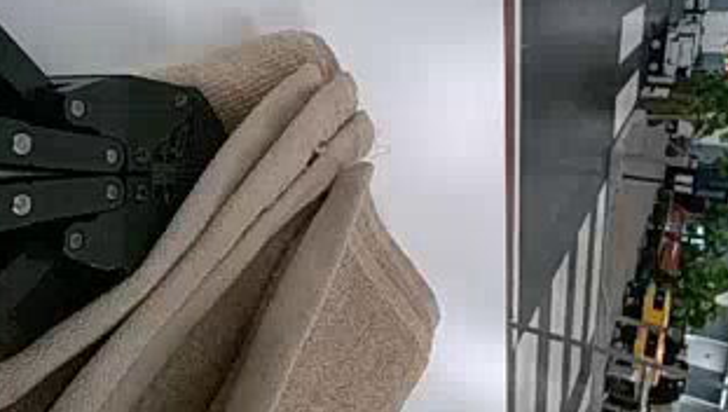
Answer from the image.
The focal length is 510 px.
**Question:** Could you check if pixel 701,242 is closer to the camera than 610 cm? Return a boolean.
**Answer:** false

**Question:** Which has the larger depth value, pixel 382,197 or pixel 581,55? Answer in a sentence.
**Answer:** Pixel 581,55 is the more distant one.

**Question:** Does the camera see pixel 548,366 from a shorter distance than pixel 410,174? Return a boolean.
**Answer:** false

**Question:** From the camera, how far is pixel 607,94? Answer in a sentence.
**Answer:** The depth is 540 cm.

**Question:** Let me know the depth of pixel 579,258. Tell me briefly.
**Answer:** About 520 cm from the camera.

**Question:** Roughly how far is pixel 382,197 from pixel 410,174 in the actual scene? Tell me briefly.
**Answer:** 3 cm or so.

